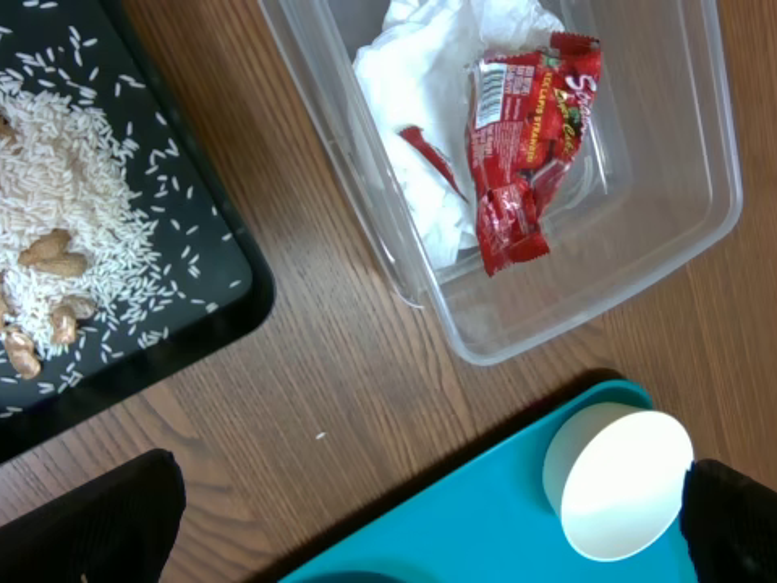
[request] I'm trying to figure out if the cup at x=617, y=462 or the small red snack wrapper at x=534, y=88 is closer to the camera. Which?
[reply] small red snack wrapper
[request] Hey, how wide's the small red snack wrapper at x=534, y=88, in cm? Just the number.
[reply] 6.0
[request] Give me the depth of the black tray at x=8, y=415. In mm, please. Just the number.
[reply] 273
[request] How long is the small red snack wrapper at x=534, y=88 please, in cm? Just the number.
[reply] 11.2
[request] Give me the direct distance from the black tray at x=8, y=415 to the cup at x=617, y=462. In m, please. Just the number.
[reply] 0.376
